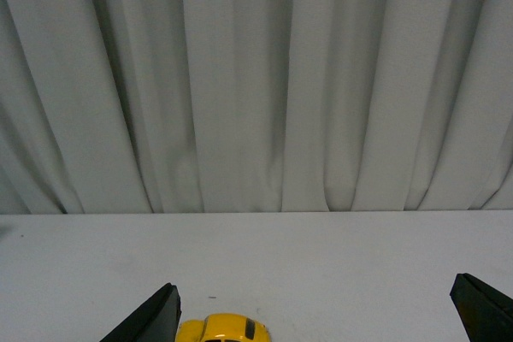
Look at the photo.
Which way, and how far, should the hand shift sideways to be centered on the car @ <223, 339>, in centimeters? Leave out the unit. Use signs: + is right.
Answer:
-5.5
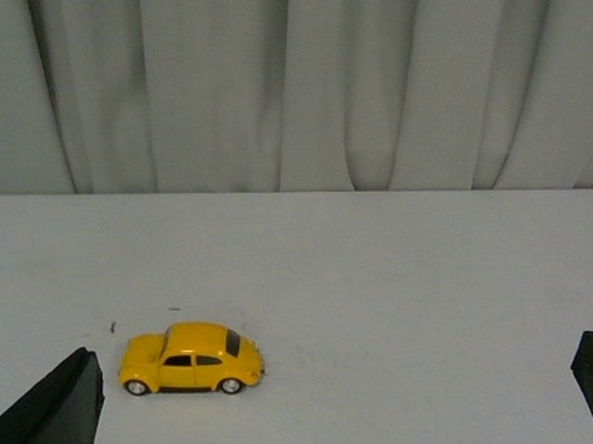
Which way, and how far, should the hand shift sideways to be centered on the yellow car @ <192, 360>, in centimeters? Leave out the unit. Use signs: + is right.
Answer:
-5.8
